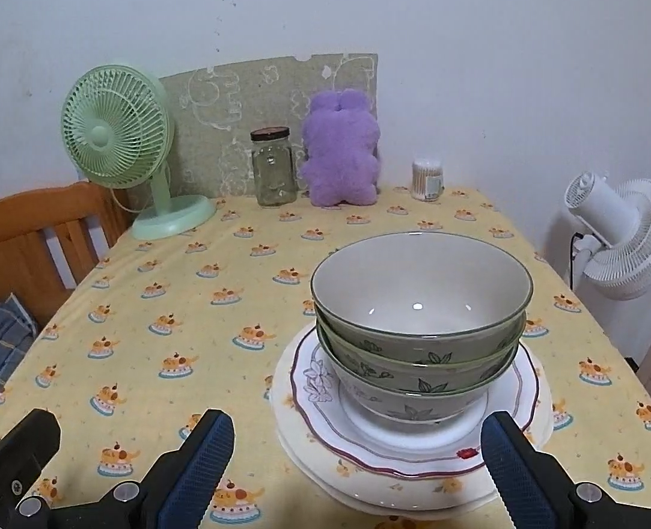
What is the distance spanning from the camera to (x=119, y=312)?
0.425m

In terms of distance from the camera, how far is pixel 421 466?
0.181 meters

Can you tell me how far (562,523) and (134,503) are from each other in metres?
0.095

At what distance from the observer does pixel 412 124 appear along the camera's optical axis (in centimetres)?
69.5

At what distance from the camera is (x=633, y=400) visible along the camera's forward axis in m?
0.241

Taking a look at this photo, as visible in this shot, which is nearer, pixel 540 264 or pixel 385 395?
pixel 385 395

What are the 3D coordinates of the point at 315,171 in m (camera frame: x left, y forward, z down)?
(0.018, 0.643, -0.165)

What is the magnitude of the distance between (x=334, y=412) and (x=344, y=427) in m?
0.016

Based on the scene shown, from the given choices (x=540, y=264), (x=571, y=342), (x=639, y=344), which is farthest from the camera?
(x=639, y=344)

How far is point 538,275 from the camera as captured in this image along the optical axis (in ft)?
1.432

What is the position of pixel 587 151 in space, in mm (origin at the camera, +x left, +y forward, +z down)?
(-604, 689, -295)

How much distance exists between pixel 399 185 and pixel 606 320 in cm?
86.2

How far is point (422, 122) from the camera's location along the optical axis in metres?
0.693

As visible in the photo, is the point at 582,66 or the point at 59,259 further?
the point at 59,259

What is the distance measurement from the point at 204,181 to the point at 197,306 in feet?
1.362

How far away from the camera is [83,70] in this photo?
603 mm

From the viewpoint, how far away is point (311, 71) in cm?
64.9

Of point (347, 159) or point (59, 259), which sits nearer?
point (347, 159)

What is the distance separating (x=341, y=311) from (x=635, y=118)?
944 mm

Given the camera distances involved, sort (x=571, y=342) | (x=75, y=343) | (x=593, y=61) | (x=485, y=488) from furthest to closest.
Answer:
(x=593, y=61) → (x=75, y=343) → (x=571, y=342) → (x=485, y=488)

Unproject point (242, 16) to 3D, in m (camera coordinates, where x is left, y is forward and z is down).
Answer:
(0.167, 0.587, -0.483)

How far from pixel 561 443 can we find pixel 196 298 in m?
0.416

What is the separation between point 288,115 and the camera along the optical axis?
0.690 m
